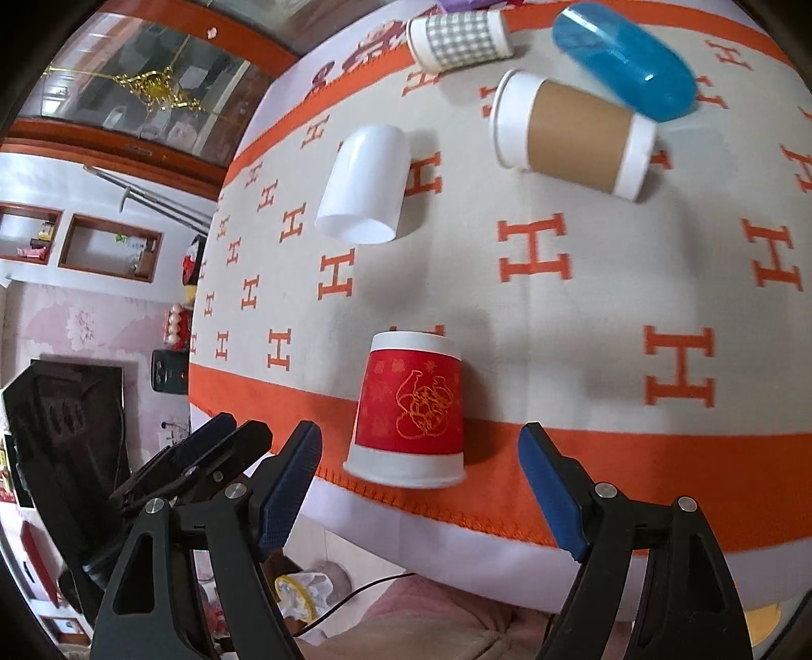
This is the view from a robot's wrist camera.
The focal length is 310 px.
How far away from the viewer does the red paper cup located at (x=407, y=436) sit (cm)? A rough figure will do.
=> 15 cm
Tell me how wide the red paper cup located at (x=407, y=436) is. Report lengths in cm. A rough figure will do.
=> 6 cm
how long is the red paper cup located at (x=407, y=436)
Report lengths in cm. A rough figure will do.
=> 8 cm
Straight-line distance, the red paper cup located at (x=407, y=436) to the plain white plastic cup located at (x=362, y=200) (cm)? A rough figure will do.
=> 16 cm
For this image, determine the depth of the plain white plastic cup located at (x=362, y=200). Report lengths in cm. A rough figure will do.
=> 20 cm
